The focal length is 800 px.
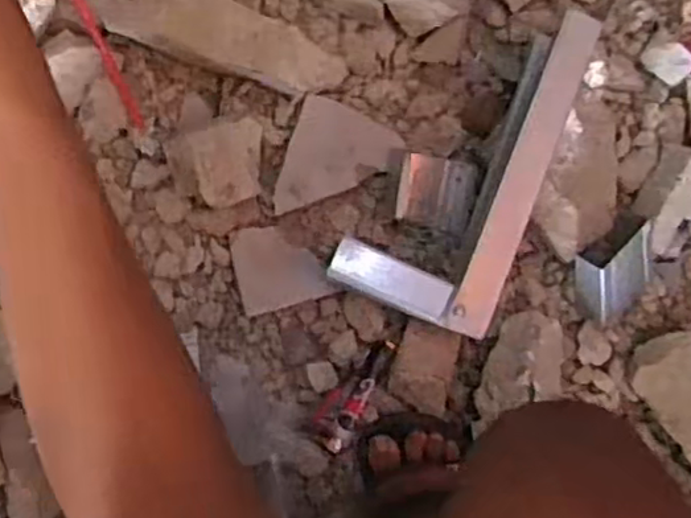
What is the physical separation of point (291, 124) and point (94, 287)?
0.434 meters

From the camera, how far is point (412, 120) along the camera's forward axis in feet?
2.520

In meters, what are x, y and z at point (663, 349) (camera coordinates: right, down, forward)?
(0.302, 0.086, 0.772)

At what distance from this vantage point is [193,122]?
74.0 centimetres

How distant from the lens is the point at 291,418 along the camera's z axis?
0.747 metres

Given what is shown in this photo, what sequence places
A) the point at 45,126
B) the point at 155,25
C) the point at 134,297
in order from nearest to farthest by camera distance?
the point at 45,126
the point at 134,297
the point at 155,25

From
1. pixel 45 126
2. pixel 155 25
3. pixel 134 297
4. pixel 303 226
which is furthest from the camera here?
pixel 303 226

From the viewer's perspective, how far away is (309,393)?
751 millimetres

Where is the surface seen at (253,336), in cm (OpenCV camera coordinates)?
(-8.8, 7.3, 76.1)

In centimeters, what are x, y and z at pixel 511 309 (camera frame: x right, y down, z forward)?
(15.8, 4.8, 77.1)

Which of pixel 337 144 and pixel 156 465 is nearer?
pixel 156 465

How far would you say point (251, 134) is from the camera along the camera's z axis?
702mm

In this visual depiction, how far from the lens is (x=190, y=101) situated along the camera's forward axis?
73.9 centimetres

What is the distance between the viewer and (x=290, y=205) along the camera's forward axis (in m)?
0.734

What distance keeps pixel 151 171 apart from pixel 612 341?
46.9 cm

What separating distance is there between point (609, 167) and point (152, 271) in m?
0.441

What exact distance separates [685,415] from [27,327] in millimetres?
631

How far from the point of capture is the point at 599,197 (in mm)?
760

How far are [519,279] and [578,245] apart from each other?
0.207 feet

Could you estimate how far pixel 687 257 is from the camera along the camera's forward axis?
804 millimetres

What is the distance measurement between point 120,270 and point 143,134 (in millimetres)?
409

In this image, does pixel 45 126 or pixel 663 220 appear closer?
pixel 45 126
